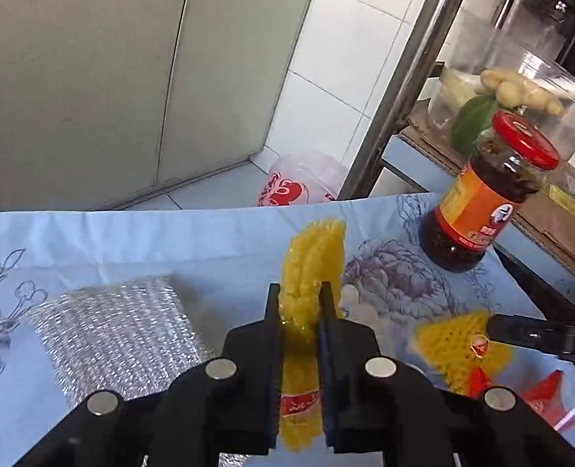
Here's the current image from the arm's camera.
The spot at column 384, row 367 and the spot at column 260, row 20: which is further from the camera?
spot at column 260, row 20
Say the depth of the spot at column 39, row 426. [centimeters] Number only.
14.1
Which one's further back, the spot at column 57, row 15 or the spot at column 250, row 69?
spot at column 250, row 69
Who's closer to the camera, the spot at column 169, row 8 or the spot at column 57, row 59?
spot at column 57, row 59
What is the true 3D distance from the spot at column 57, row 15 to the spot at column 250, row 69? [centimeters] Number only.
50.5
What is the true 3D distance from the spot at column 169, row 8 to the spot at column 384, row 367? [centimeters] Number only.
70.6
